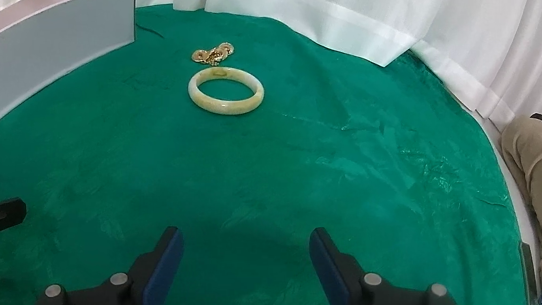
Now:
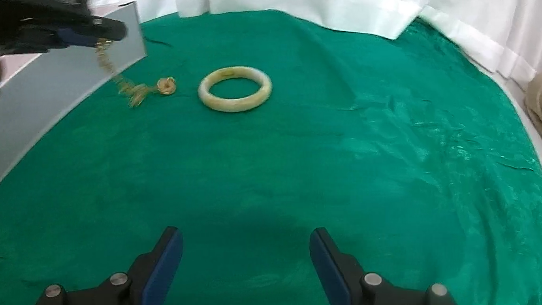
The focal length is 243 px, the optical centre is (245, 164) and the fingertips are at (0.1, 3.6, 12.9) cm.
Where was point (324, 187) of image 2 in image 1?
[316, 204]
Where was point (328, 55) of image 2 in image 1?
[323, 72]
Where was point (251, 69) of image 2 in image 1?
[245, 73]
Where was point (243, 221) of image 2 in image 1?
[234, 232]
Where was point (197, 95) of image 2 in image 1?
[187, 90]
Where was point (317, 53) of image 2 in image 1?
[311, 67]
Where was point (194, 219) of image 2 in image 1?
[180, 225]
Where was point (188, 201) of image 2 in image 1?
[172, 204]
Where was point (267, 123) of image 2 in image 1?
[259, 131]
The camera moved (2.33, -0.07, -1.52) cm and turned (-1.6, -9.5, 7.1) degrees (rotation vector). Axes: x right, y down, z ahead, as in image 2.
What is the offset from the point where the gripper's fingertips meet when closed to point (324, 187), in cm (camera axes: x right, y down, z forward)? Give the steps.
In image 1: (316, 204)
Lens distortion: small
Without the rotation = (316, 204) rotated by (1.6, 9.5, -7.1) degrees = (366, 187)
Parallax in x = 366 − 324 = 42 px
Pixels from centre = 366 − 245 = 121 px
Depth = (focal length × move right − pixels from centre × move ahead) / parallax = (243 × 2.33 − 121 × (-1.52)) / 42 = (566.19 − (-183.92)) / 42 = 750.11 / 42 = 17.9 cm
Right of the camera ≈ 6.0 cm
Down from the camera ≈ 1.7 cm
From the fingertips = (right, down, depth) − fingertips = (6.0, 1.7, 17.9) − (0.1, 3.6, 12.9) = (5.9, -1.9, 5.0) cm
If I closed now, would that point be between the fingertips? no
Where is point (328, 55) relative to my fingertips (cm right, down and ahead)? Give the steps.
In image 1: (323, 72)
Lens distortion: too large to triangulate
Depth ≈ 28.3 cm
Right of the camera ≈ 10.9 cm
Down from the camera ≈ -14.3 cm
From the fingertips = (right, down, depth) − fingertips = (10.9, -14.3, 28.3) − (0.1, 3.6, 12.9) = (10.8, -17.9, 15.4) cm
If I closed now, would that point be between the fingertips? no
